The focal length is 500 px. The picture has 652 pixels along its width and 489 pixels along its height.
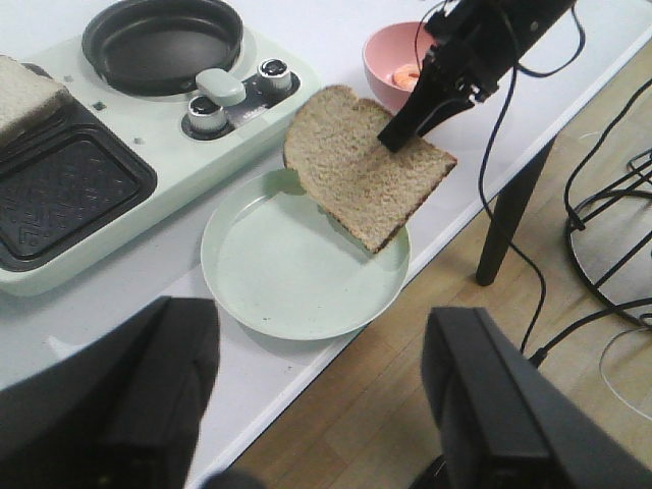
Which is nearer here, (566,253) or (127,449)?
(127,449)

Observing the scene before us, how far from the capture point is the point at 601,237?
1446mm

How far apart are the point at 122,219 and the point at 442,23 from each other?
294 mm

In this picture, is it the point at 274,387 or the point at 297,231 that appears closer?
the point at 274,387

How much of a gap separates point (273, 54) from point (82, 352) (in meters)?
0.507

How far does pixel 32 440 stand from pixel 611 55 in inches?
29.90

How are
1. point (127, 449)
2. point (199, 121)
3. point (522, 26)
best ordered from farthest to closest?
point (199, 121) > point (522, 26) > point (127, 449)

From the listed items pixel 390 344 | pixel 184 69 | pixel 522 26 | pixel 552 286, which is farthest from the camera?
pixel 552 286

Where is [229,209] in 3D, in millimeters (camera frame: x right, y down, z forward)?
(-91, -12, 470)

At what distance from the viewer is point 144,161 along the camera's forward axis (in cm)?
44.4

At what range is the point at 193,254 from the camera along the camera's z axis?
457 mm

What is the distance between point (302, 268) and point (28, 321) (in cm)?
22.9

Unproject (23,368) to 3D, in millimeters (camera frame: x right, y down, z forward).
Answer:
(-236, 114, 392)

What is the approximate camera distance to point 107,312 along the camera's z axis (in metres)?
0.421

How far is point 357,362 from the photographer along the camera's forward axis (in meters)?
1.204

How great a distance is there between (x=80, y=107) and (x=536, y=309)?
3.861 ft

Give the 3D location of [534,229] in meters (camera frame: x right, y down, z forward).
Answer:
(0.602, 0.023, 1.457)

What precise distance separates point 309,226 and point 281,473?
31.05 inches

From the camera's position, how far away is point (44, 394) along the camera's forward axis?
0.073 m

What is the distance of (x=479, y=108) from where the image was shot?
23.23 inches

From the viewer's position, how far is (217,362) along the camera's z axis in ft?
0.373

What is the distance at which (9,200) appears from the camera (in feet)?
1.382

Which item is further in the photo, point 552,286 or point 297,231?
point 552,286
